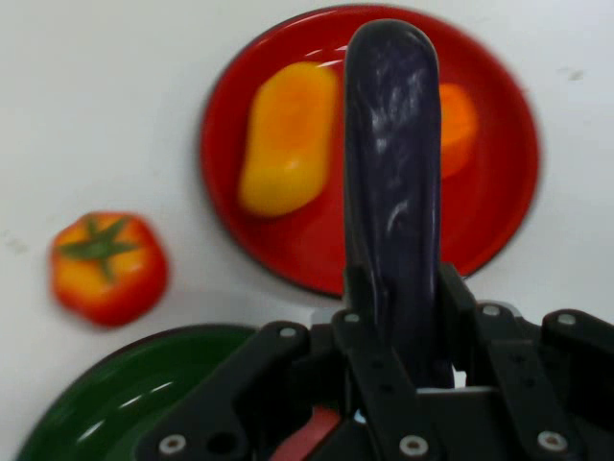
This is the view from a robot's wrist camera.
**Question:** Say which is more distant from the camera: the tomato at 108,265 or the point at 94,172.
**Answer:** point at 94,172

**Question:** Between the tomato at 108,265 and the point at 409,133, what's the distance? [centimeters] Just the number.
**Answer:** 26.2

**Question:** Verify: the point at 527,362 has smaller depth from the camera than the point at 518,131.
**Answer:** Yes.

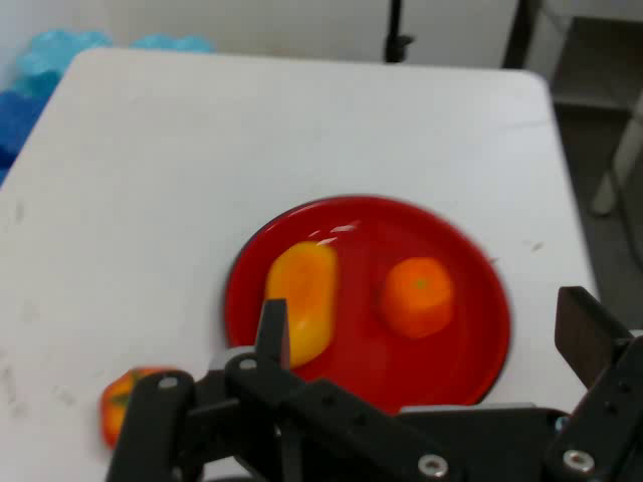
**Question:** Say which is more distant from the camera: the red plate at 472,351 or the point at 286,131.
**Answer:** point at 286,131

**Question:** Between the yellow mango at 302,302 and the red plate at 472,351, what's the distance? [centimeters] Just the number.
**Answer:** 15.2

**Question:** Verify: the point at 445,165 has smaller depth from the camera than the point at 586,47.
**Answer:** Yes.

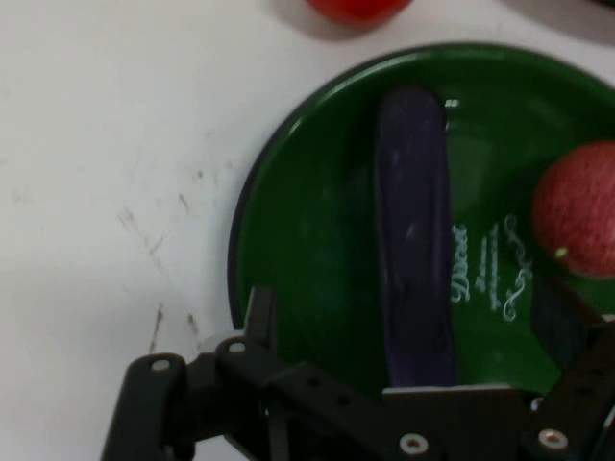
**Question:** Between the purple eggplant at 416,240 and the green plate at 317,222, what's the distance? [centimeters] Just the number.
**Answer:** 5.3

